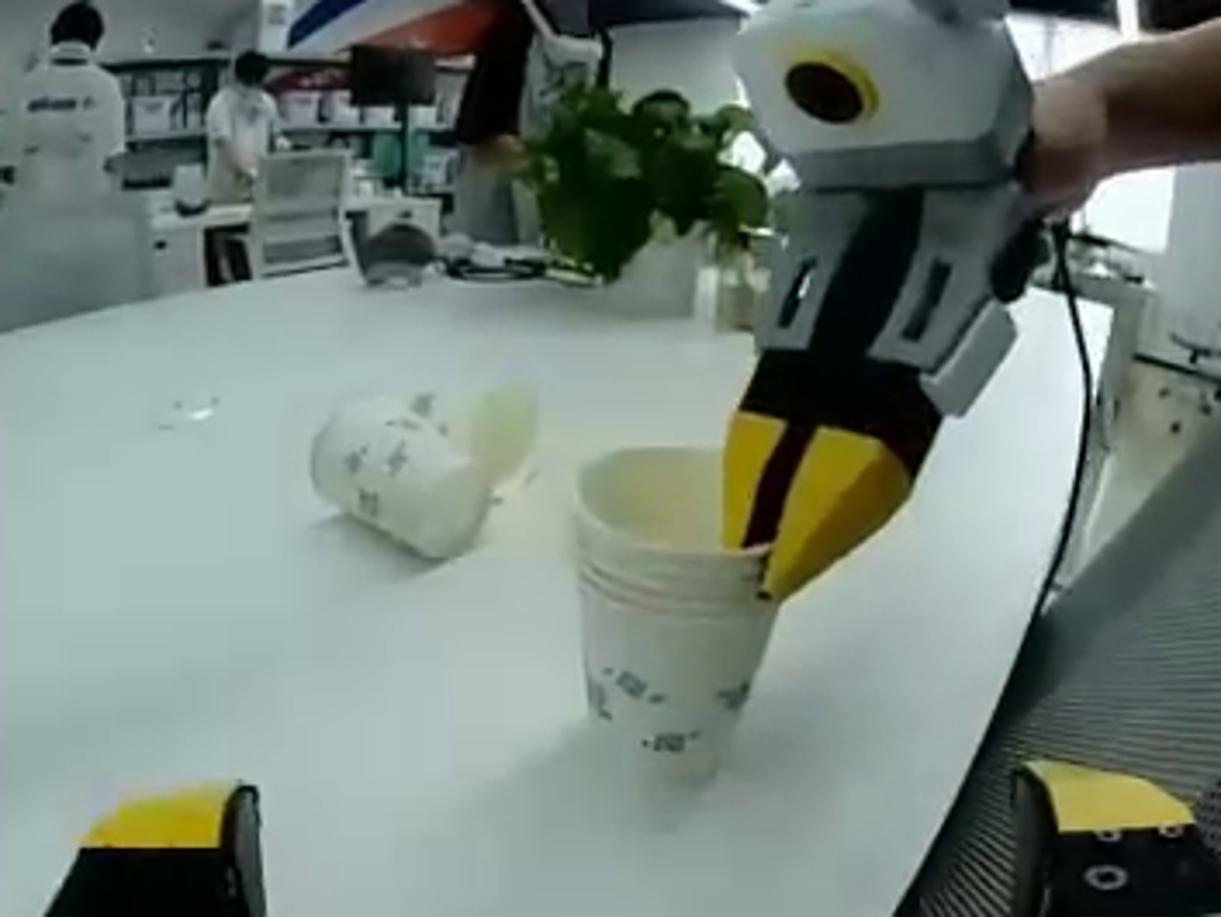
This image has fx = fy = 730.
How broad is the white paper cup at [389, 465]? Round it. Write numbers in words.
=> six centimetres
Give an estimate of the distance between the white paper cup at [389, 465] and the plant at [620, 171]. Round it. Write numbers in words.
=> fifty-seven centimetres
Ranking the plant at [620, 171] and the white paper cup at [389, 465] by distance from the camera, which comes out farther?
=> the plant
